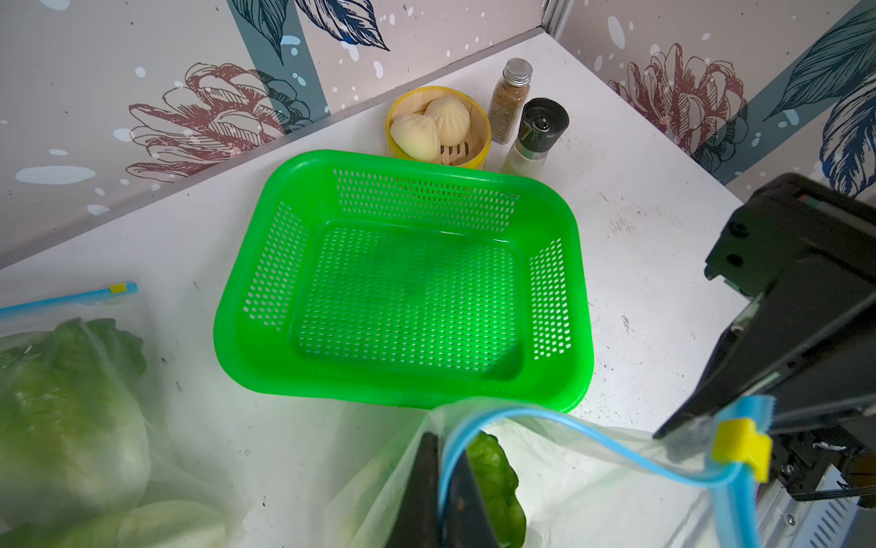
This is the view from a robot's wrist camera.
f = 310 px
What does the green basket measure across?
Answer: Maybe 26.7 cm.
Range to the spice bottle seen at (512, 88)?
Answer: Around 46.7 cm.
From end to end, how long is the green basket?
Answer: Roughly 37.4 cm.
